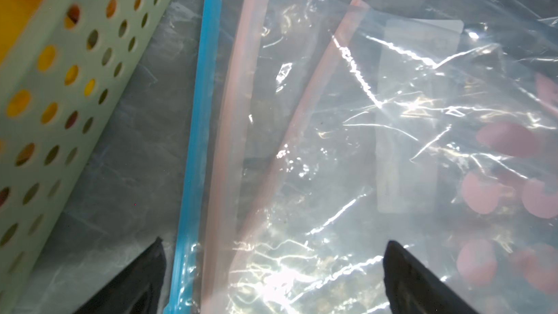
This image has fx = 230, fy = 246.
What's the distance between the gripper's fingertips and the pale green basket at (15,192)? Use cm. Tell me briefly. roughly 9.6 centimetres
